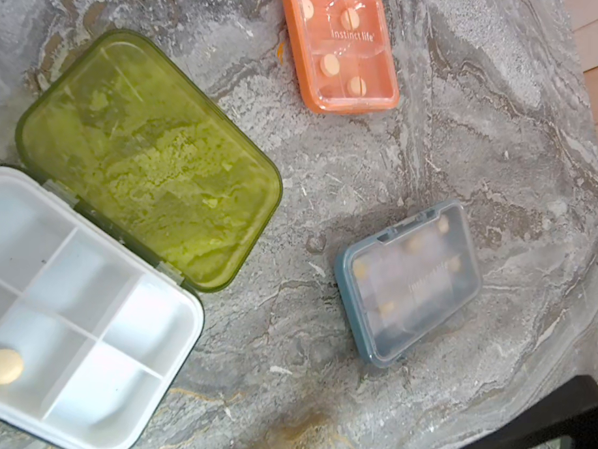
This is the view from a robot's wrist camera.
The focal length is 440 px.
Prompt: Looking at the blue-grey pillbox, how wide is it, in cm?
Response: Roughly 6.3 centimetres

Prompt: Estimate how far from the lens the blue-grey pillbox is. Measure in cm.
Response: Roughly 25.9 centimetres

